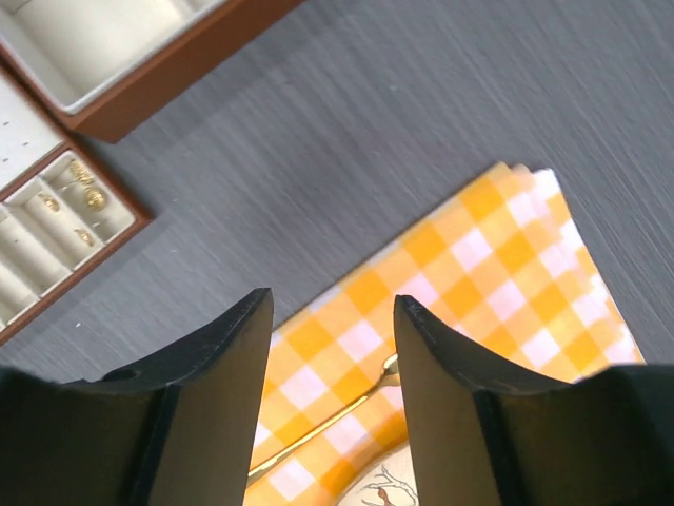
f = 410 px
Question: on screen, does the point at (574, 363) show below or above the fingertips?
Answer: In the photo, the point at (574, 363) is below the fingertips.

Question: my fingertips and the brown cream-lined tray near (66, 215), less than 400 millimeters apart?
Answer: yes

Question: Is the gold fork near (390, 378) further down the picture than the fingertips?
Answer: Yes.

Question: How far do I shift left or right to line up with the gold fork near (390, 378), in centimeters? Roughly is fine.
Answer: About 4 centimeters to the right, I think.

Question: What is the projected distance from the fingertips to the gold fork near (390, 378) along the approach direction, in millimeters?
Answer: Approximately 42 millimeters.

